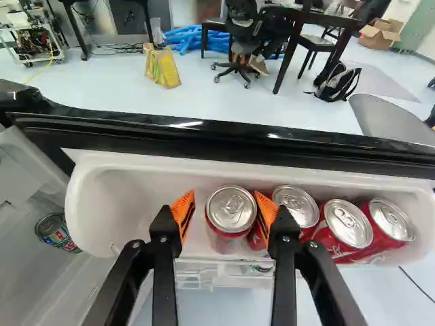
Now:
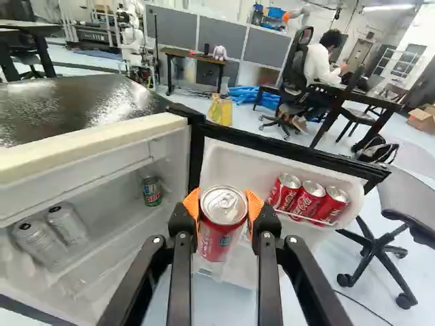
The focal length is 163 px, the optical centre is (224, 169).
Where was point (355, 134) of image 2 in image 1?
[314, 65]
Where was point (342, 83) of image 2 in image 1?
[296, 2]
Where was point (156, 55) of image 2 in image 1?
[48, 6]
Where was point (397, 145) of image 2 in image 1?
[359, 69]
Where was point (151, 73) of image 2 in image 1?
[49, 34]
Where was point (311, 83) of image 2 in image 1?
[263, 7]
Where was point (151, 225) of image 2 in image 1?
[95, 272]
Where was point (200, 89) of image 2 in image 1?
[127, 43]
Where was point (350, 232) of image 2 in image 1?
hidden
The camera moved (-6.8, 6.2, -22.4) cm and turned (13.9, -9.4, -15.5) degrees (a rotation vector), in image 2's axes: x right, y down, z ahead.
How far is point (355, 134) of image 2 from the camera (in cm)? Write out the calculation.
In image 1: (314, 65)
Lens distortion: small
Corrected for the turn = (314, 65) rotated by (-13.9, 9.4, 15.5) degrees = (361, 135)
Disparity in x = 361 − 355 = 6 px, too small to triangulate
Depth ≈ 296.2 cm
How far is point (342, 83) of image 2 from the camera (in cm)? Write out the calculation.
In image 1: (296, 2)
Lens distortion: too large to triangulate
Depth ≈ 209.1 cm
